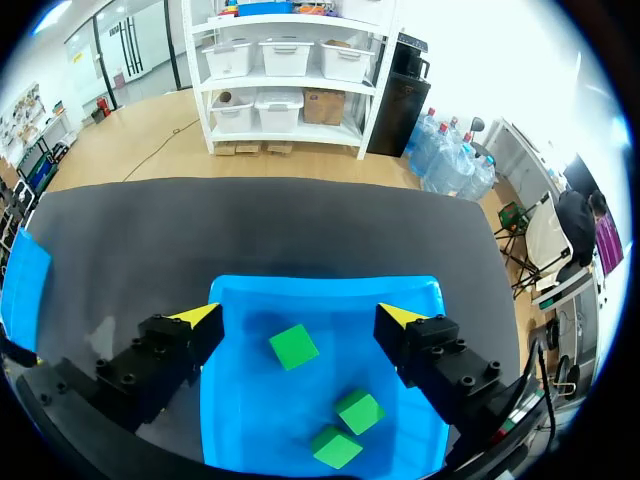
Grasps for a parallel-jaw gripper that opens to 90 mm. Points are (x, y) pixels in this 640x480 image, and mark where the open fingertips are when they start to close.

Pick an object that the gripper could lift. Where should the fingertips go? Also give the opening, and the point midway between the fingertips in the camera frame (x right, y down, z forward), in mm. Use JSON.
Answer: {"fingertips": [[264, 338], [320, 359]], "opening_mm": 52, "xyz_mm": [-13, 100, 163]}

